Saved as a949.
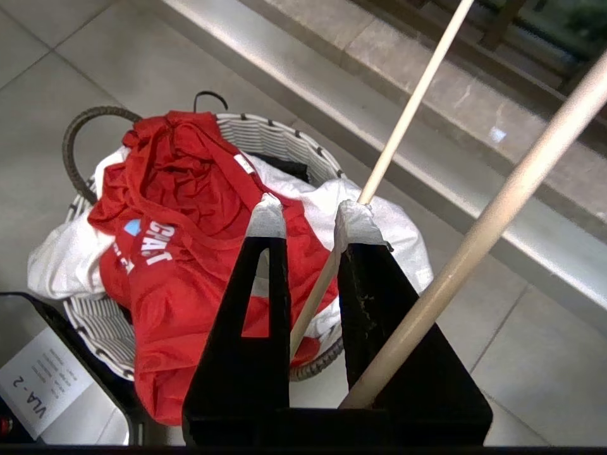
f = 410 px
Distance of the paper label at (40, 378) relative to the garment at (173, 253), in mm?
About 268 mm.
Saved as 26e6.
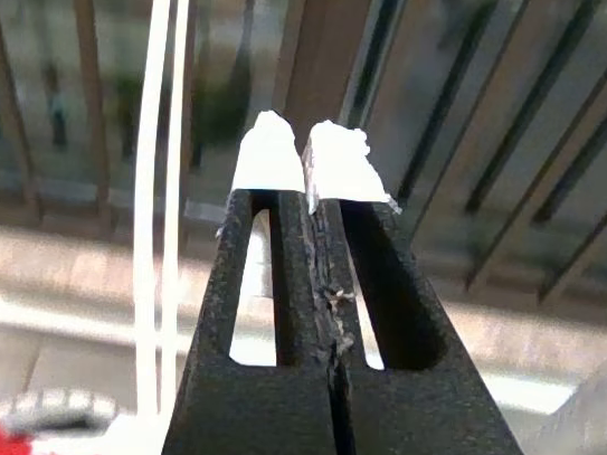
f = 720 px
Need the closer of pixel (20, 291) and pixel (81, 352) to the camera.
Pixel (20, 291).
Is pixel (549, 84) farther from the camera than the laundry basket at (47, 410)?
No.
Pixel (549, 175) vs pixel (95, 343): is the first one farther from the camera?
No.
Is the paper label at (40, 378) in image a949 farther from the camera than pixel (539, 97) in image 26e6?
No.
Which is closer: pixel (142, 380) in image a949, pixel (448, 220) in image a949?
Pixel (142, 380) in image a949.
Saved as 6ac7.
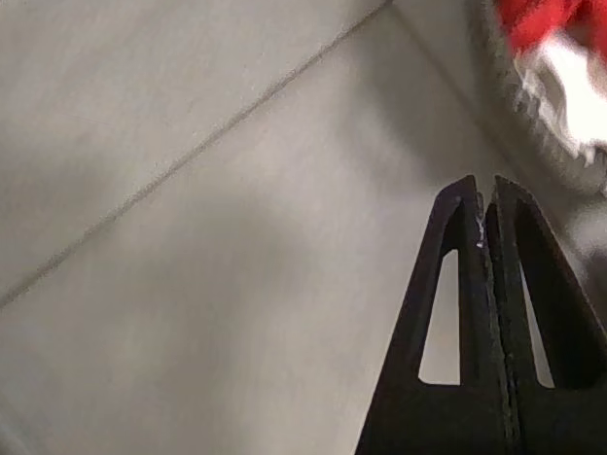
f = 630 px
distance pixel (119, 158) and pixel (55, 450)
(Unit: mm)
About 316 mm.
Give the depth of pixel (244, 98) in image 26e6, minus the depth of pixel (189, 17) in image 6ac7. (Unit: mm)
323 mm.
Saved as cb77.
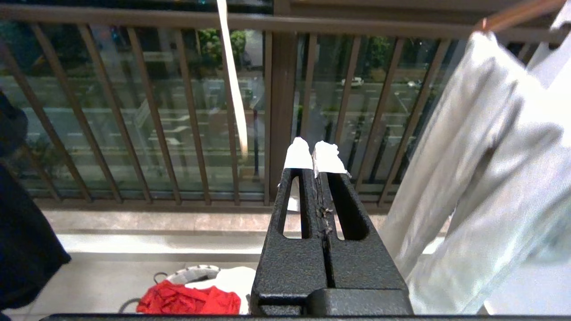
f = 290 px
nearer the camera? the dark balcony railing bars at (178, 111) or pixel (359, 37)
Pixel (359, 37).
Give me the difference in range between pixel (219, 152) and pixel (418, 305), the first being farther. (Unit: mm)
About 640 mm.
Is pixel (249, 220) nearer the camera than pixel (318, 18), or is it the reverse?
Pixel (318, 18).
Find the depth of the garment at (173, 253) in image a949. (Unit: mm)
About 431 mm.
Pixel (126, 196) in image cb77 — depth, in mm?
About 1275 mm.
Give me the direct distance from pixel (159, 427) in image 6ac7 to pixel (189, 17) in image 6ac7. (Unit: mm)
About 425 mm.
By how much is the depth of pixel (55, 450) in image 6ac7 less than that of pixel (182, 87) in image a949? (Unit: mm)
202 mm.
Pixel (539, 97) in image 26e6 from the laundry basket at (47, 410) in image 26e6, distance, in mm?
About 810 mm.
